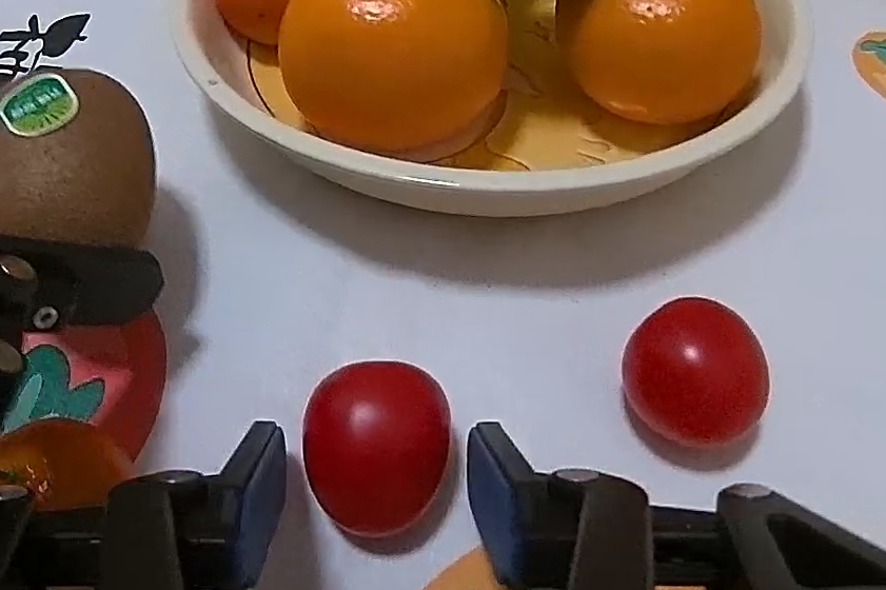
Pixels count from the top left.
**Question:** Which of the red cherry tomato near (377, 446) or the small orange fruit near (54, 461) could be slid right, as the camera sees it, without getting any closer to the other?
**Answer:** the red cherry tomato

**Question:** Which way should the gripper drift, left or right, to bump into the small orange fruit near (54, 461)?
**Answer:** left

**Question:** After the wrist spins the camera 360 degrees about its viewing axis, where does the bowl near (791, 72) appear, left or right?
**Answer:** right

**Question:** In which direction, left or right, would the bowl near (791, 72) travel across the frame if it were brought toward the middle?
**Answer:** left

